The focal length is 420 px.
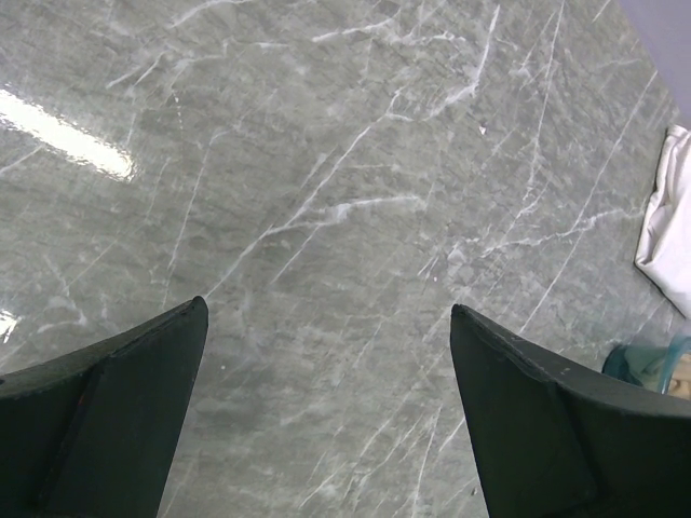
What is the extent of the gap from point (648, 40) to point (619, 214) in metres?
0.243

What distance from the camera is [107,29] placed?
0.246 metres

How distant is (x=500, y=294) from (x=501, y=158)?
0.144 meters

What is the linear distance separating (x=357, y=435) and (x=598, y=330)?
0.397 m

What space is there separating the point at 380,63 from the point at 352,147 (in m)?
0.077

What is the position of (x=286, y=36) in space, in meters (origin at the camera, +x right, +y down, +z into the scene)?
(-0.042, -0.164, 0.305)

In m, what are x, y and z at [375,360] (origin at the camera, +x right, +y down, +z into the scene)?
(0.027, 0.086, 0.368)

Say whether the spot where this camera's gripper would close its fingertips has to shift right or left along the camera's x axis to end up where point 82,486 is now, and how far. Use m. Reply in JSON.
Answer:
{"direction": "left", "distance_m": 0.045}

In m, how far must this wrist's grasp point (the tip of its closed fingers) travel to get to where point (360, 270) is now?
0.205

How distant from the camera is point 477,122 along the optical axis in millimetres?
417

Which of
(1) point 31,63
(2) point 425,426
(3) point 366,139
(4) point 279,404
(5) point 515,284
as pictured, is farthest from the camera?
(5) point 515,284

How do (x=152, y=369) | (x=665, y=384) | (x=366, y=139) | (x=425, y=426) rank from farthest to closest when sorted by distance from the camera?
(x=665, y=384) > (x=425, y=426) > (x=366, y=139) > (x=152, y=369)

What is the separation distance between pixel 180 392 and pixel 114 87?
20.8 centimetres

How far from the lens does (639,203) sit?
60.8 centimetres

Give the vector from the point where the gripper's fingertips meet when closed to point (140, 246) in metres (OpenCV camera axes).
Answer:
(-0.121, -0.027, 0.115)

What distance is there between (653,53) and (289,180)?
59.9 cm

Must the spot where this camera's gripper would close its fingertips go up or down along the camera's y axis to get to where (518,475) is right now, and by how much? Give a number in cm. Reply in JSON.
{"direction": "down", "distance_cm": 2.9}

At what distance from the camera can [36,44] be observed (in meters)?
0.229

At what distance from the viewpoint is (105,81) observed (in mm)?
247

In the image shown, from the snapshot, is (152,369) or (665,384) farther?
(665,384)

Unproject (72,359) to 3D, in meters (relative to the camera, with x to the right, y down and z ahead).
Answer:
(-0.060, 0.022, 0.092)

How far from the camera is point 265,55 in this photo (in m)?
0.298

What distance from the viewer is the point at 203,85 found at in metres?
0.277

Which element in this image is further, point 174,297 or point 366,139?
point 366,139

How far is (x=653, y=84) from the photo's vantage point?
1.990 feet

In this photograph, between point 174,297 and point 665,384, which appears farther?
point 665,384

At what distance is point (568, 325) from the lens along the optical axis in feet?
1.732
